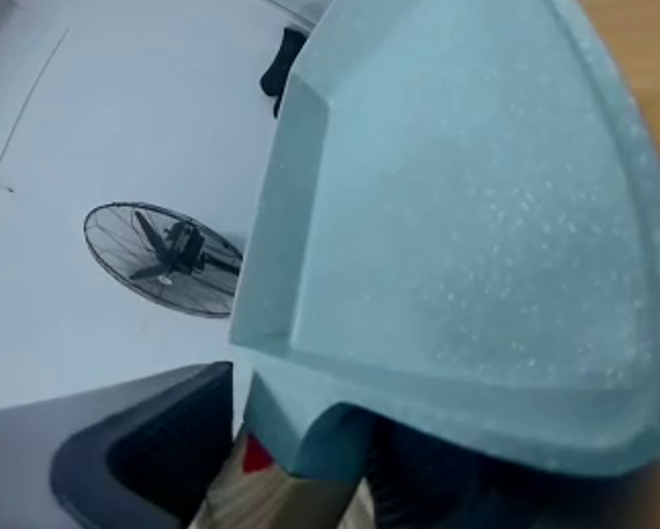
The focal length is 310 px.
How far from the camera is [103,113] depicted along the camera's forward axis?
109.3 centimetres

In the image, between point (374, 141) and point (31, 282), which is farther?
point (31, 282)

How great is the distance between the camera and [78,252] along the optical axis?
1.186 meters

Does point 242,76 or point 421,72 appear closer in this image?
point 421,72

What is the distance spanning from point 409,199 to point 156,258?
1246 mm

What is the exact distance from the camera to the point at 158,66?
110.8cm

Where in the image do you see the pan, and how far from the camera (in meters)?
[485,213], 0.104 meters

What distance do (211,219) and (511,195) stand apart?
1454 mm

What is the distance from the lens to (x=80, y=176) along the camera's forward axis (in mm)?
1123

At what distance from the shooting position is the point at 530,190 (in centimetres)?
9.3

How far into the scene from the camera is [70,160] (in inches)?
42.93

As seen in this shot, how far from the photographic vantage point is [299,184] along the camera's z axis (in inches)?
6.40

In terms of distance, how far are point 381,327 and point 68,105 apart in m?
1.709

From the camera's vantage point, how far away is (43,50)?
0.910m

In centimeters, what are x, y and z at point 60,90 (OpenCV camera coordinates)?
(-128.3, -77.8, 99.7)

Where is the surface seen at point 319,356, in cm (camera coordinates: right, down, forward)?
(-0.4, 4.1, 13.8)

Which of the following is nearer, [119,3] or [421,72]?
[421,72]

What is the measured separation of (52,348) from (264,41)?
1.857m
